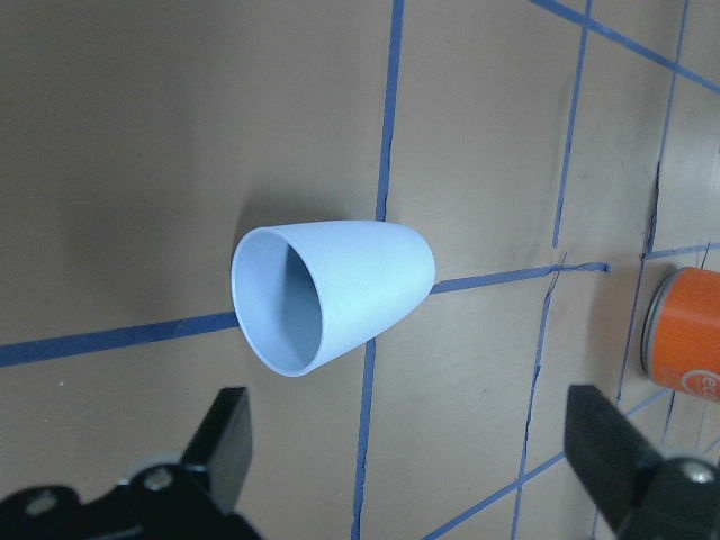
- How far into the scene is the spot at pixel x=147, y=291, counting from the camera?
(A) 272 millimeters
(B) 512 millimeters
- A
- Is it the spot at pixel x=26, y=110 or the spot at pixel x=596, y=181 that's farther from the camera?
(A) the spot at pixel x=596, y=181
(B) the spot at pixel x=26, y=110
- A
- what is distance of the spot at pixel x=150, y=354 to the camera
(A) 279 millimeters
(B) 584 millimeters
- A
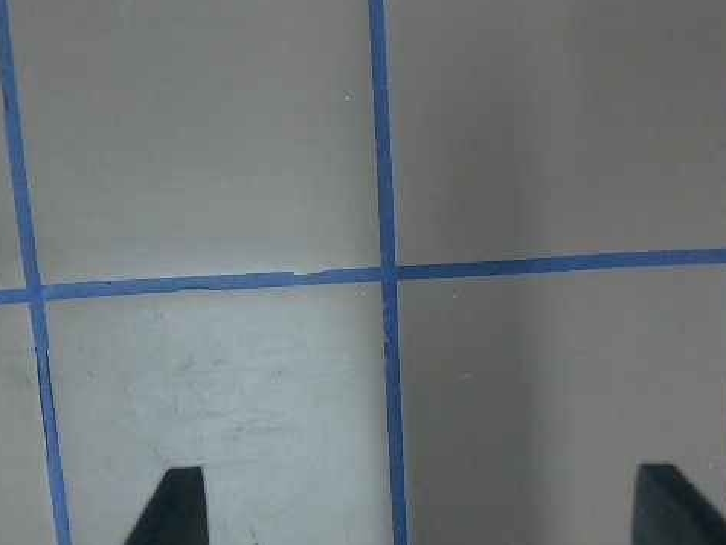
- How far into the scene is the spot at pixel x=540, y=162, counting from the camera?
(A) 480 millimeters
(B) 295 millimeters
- A
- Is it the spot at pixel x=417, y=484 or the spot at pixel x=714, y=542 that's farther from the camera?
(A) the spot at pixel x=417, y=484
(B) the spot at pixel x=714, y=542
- A
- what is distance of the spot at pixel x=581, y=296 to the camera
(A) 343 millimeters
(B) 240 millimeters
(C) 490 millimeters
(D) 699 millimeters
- C
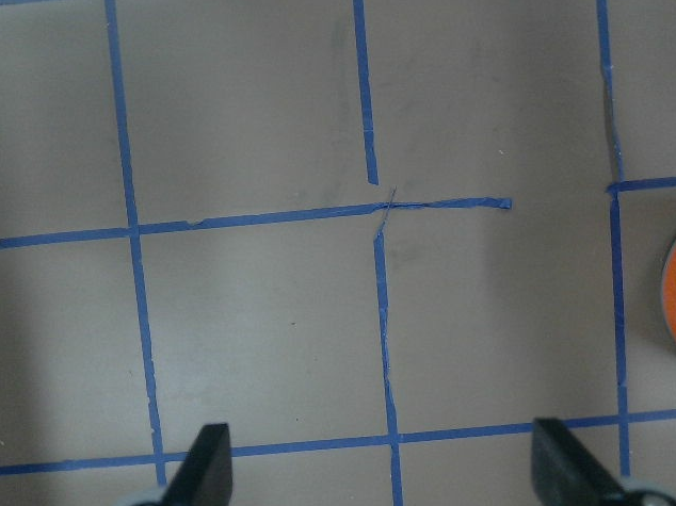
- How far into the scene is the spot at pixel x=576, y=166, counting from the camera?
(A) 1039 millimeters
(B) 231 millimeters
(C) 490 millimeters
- C
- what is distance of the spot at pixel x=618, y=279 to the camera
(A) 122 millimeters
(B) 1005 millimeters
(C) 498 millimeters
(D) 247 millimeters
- C
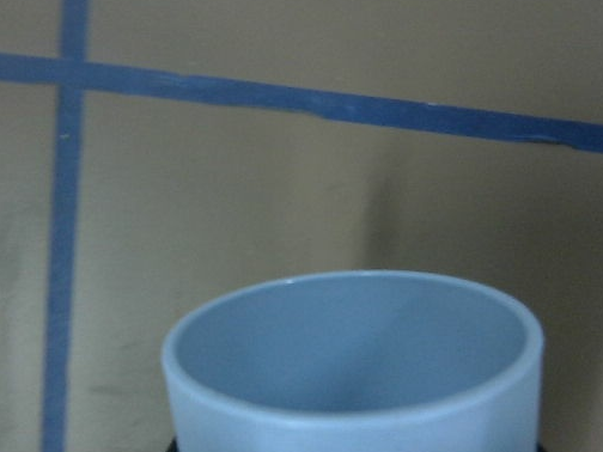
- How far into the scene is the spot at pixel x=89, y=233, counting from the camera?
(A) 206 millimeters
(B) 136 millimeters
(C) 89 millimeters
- A
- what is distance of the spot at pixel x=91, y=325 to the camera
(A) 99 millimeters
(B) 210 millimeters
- B
